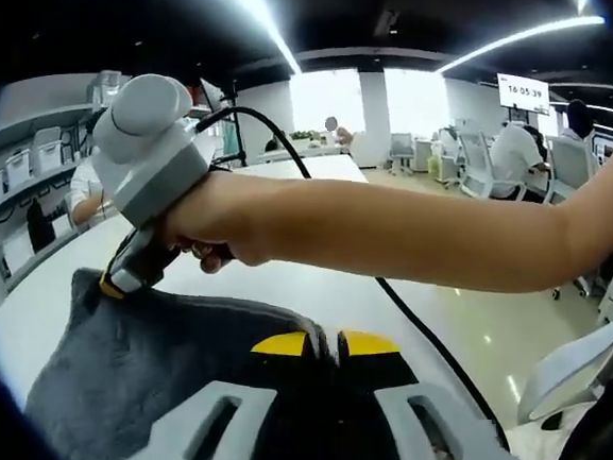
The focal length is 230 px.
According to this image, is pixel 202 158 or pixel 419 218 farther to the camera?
pixel 202 158

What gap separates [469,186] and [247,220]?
203.2 centimetres

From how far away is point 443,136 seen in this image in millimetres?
3153

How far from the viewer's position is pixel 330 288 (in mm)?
194

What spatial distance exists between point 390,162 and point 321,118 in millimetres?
1952

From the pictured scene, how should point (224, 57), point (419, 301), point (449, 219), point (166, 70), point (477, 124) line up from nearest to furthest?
1. point (449, 219)
2. point (419, 301)
3. point (166, 70)
4. point (224, 57)
5. point (477, 124)

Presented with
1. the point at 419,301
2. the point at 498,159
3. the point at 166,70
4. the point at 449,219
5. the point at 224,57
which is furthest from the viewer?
the point at 224,57

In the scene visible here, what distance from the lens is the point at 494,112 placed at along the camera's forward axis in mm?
3929

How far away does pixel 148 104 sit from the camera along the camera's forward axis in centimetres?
8.1

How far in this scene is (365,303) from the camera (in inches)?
6.64

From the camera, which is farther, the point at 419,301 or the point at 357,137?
the point at 357,137

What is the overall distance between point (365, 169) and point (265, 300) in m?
5.246

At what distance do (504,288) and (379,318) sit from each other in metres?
0.092

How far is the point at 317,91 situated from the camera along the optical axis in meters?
4.698

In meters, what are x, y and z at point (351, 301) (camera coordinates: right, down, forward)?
(0.036, 0.058, 0.174)

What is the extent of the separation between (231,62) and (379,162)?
13.309ft

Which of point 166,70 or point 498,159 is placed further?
point 166,70

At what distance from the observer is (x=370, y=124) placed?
15.761 feet

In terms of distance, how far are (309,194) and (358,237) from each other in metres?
0.030

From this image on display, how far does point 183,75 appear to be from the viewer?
297.9 cm

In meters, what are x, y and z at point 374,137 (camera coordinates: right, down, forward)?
(1.596, -2.219, 4.883)

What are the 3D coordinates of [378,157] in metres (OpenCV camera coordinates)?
(1.717, -1.747, 5.020)

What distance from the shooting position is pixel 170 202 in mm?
113
